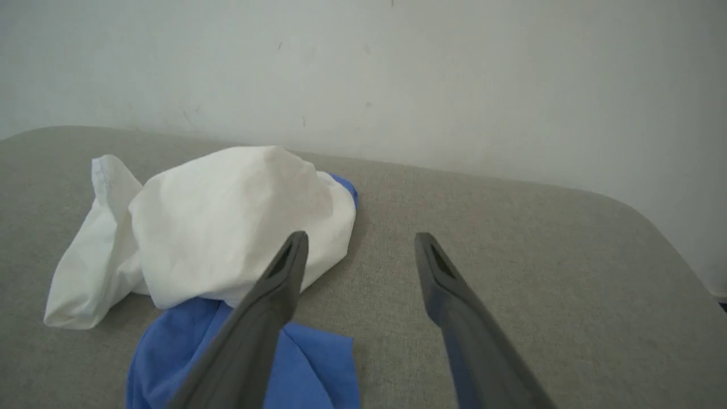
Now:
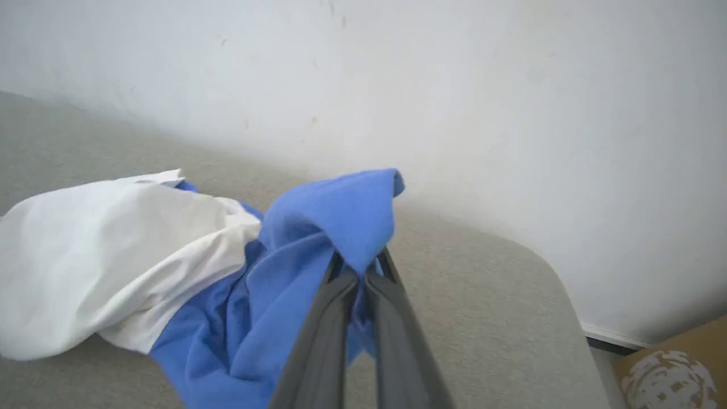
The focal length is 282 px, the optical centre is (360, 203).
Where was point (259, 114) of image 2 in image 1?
[315, 108]
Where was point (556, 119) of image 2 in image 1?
[616, 55]
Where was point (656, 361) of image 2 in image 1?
out of view
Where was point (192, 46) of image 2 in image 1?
[250, 53]
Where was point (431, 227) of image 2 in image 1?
[505, 183]
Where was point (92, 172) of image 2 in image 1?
hidden
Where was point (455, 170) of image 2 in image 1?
[515, 129]
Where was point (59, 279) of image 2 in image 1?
[206, 227]
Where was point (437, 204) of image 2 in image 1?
[498, 169]
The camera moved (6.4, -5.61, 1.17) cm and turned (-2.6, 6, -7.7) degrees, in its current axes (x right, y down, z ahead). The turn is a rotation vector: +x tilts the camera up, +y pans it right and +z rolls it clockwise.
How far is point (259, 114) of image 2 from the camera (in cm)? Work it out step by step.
In image 1: (315, 108)
Lens distortion: small
Without the rotation = (315, 108) rotated by (2.6, -6, 7.7) degrees = (298, 84)
Disparity in x = 298 - 259 = 39 px
Pixels from centre = 298 - 360 = -62 px
Depth = (focal length · move right - pixels from centre · move ahead) / disparity = (282 · 6.4 - (-62) · 1.17) / 39 = (1804.8 - (-72.54)) / 39 = 1877.34 / 39 = 48.1 cm
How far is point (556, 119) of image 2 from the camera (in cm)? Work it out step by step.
In image 1: (616, 55)
Lens distortion: too large to triangulate
Estimated depth ≈ 37.6 cm
